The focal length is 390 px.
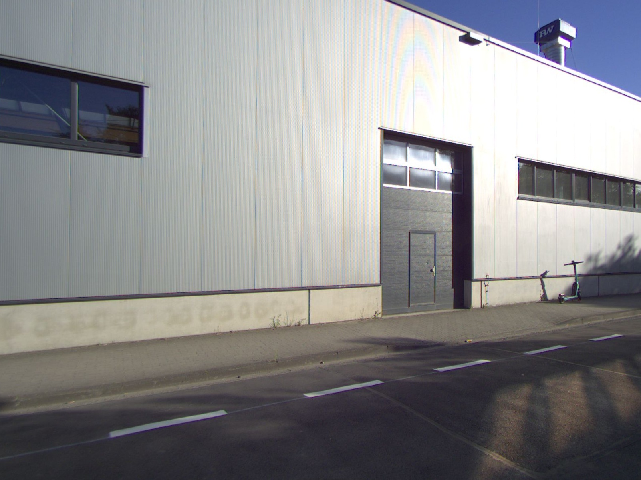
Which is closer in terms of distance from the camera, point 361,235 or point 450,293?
point 361,235

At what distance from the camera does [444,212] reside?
34.6 ft

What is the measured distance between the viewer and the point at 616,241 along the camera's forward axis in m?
14.3

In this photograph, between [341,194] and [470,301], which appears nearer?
[341,194]

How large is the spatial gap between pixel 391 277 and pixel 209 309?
443cm

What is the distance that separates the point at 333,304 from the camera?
337 inches

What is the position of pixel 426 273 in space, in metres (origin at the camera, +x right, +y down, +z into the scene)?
(2.79, 0.84, 10.22)

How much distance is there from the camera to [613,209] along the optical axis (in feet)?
46.7

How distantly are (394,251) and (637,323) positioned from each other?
5.28 m

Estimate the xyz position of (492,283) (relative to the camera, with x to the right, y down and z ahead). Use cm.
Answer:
(490, 118, 1103)

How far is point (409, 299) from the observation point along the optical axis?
32.8ft

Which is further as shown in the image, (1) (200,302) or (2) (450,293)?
(2) (450,293)

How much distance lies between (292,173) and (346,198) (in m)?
1.35

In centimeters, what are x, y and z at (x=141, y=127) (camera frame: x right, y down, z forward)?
(-303, -183, 683)

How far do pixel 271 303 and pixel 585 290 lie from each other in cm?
1154

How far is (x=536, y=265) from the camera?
11944 millimetres

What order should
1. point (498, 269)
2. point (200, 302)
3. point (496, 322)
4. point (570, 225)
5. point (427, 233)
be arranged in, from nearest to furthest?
point (200, 302) < point (496, 322) < point (427, 233) < point (498, 269) < point (570, 225)

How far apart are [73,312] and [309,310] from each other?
4127mm

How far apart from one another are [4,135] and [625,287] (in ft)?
55.9

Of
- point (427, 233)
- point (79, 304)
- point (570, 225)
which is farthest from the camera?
point (570, 225)

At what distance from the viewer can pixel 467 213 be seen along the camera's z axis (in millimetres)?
10589

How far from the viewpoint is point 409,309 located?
385 inches

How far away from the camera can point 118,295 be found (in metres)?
6.59
